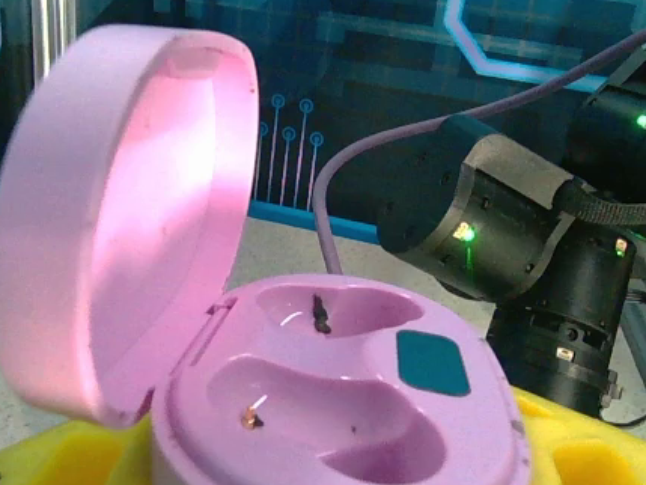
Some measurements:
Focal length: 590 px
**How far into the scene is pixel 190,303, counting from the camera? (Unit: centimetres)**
8.2 centimetres

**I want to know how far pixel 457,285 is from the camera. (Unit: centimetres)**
25.5 centimetres

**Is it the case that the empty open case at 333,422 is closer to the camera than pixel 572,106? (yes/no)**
yes

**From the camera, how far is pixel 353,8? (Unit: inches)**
25.8 inches

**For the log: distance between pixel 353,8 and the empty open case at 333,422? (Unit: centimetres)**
66.3 centimetres

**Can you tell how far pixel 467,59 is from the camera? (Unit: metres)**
0.643 metres

